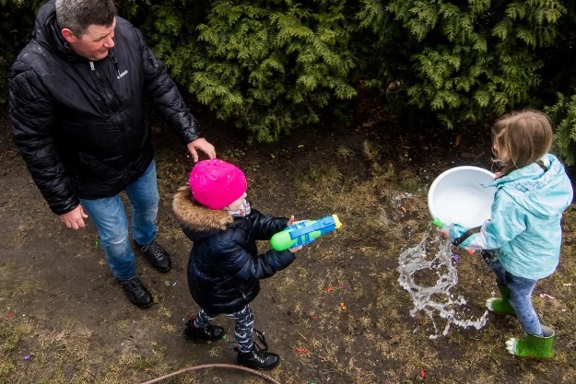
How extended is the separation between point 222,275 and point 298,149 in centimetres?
228

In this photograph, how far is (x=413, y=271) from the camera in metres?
3.83

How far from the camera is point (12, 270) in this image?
369cm

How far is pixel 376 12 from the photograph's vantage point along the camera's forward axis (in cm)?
394

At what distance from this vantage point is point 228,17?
12.9ft

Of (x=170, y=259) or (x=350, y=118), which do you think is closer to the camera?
(x=170, y=259)

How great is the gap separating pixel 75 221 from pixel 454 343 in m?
2.53

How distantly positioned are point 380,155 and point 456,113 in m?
0.74

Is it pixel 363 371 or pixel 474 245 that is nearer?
pixel 474 245

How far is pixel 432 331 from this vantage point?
11.3ft

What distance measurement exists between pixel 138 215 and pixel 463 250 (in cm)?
247

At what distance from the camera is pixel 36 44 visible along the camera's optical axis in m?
2.39

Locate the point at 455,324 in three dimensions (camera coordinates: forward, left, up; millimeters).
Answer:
(3499, -1163, -922)

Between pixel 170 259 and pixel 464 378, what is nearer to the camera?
pixel 464 378

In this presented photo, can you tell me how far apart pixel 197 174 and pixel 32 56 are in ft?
3.11

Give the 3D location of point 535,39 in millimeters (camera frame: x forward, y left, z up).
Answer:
(3974, -1897, 1168)

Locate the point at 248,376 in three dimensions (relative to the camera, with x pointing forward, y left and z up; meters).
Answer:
(3.17, 0.25, -1.18)

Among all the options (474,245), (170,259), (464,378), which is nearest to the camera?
(474,245)

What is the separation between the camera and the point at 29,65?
2346 millimetres

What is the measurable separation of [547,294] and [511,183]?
1544 millimetres

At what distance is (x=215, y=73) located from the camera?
157 inches

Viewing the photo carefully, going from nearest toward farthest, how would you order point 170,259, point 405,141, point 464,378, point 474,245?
point 474,245 < point 464,378 < point 170,259 < point 405,141

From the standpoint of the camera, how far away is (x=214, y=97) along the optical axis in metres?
4.06
